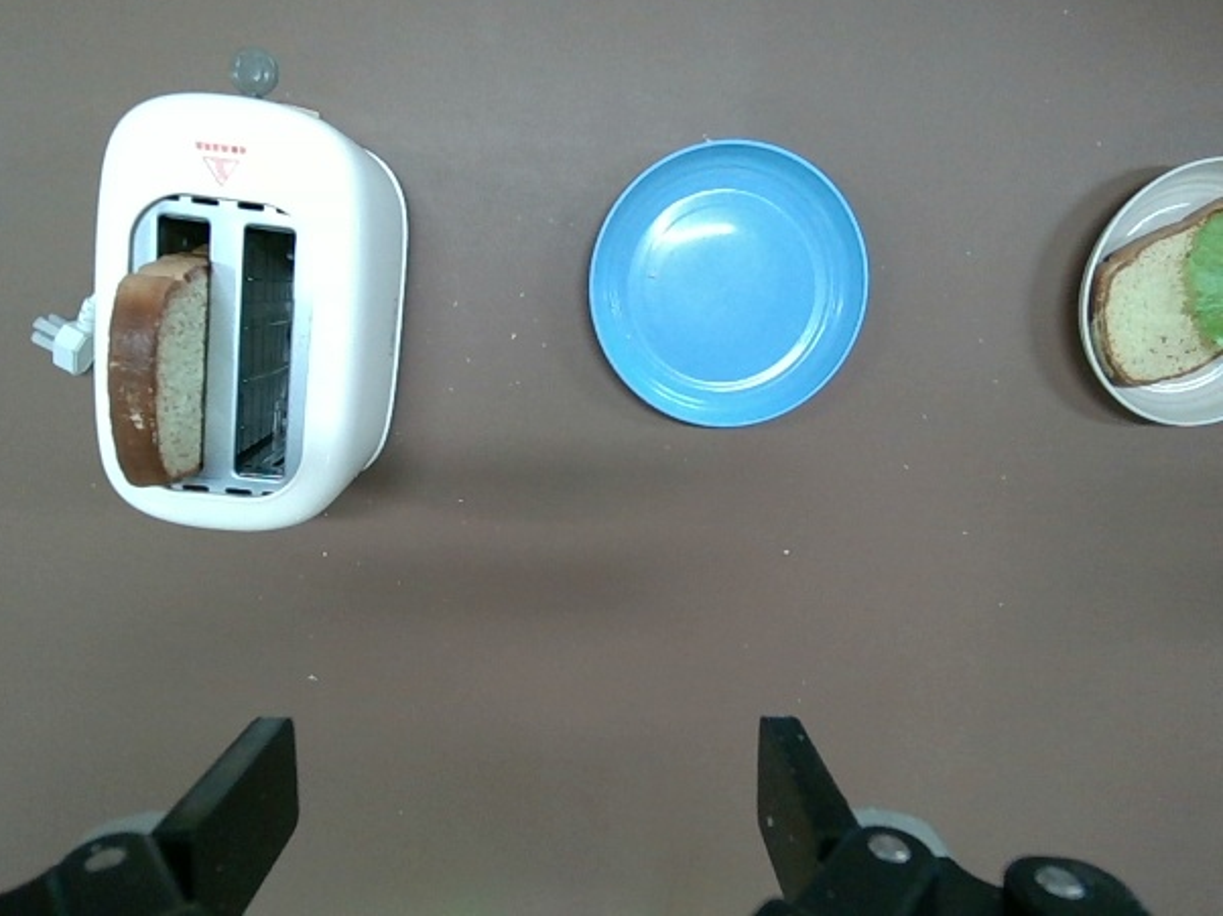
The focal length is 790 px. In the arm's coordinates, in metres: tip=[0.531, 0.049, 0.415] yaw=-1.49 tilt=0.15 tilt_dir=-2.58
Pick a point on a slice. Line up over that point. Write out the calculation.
Slice: pixel (159, 311)
Where the gripper would land: (525, 397)
Gap right in the picture ~ -0.155 m
Gap up in the picture ~ 0.080 m
Picture right, in the arm's axes = (cos(yaw), sin(yaw)) = (cos(-1.49), sin(-1.49)) = (0.081, -0.997)
Picture up, in the arm's axes = (-sin(yaw), cos(yaw)) = (0.997, 0.081)
Move = gap right * picture right + gap up * picture up = -0.155 * (0.081, -0.997) + 0.080 * (0.997, 0.081) = (0.067, 0.161) m
Goal = tip + move = (0.531, 0.049) + (0.067, 0.161) = (0.598, 0.210) m
Distance to move = sqrt(0.067**2 + 0.161**2) = 0.174 m
Lined up to begin with (within 0.02 m)? 0.174 >= 0.02, so no
